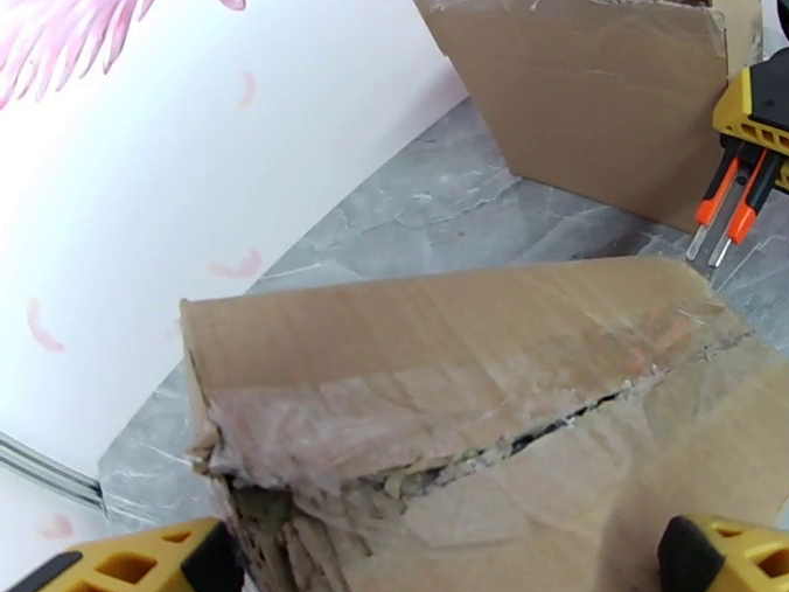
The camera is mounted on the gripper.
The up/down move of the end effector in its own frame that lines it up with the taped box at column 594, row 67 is 9.3 cm up.
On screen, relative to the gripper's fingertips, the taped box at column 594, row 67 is higher.
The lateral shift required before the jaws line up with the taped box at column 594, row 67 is 8.9 cm right.
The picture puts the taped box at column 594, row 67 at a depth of 27.9 cm.
